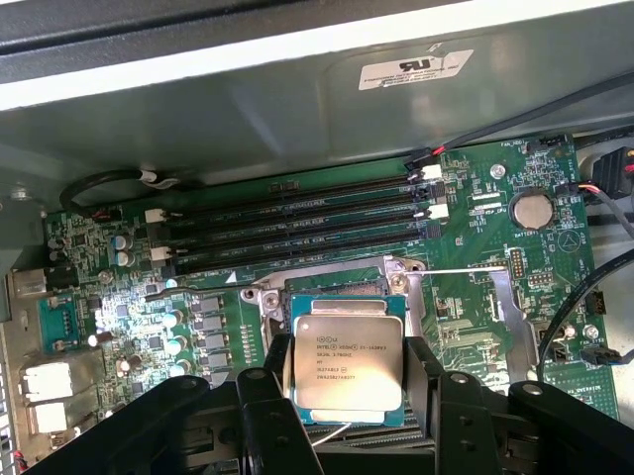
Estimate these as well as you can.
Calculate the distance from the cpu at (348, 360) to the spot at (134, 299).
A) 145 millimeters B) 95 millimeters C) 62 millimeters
A)
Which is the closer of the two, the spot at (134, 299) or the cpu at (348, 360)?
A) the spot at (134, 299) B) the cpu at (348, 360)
B)
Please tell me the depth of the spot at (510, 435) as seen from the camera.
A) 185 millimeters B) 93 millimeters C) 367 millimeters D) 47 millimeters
B)
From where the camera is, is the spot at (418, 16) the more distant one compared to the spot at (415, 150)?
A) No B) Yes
A)
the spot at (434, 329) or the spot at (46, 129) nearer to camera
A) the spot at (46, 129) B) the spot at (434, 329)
A)
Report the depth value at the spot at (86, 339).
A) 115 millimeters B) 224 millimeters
B)
